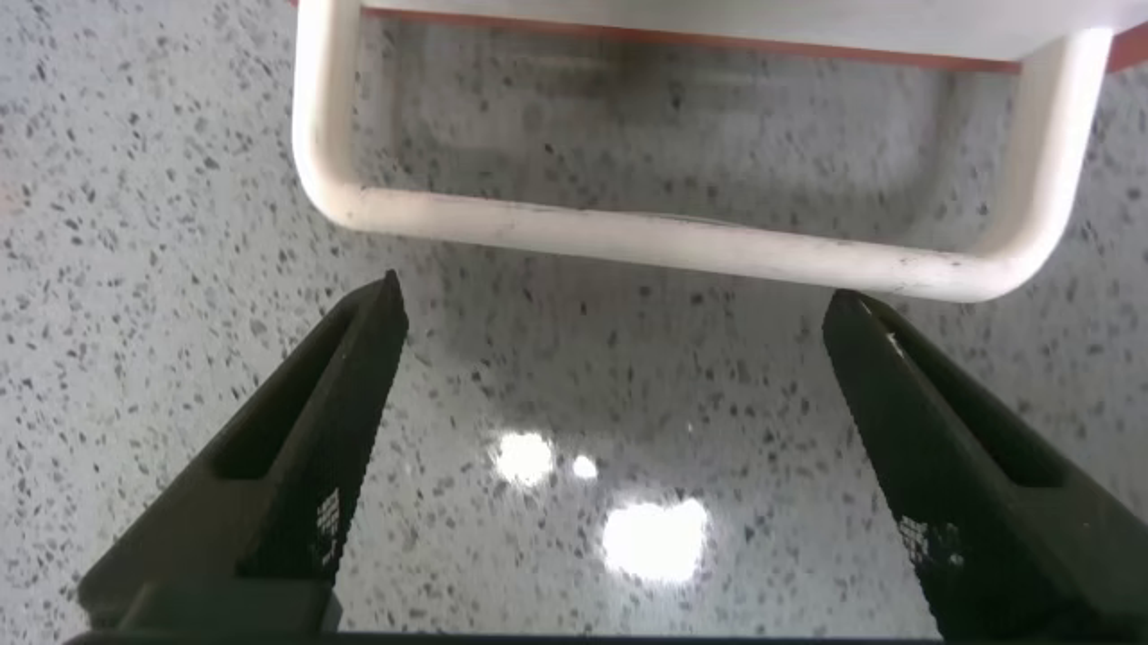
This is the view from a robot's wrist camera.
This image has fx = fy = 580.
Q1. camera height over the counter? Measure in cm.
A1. 15.6

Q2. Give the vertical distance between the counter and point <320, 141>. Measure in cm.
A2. 3.9

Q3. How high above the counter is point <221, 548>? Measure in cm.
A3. 9.5

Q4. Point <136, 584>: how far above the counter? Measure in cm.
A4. 9.9

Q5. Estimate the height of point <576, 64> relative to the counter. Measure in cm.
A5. 0.0

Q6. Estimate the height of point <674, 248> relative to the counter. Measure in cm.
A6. 3.5

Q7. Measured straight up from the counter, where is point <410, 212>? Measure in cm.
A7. 4.0

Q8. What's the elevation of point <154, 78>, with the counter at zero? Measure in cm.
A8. 0.0

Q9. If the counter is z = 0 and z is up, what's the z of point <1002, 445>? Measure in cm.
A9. 7.1

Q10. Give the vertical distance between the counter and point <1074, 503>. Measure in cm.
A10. 8.2

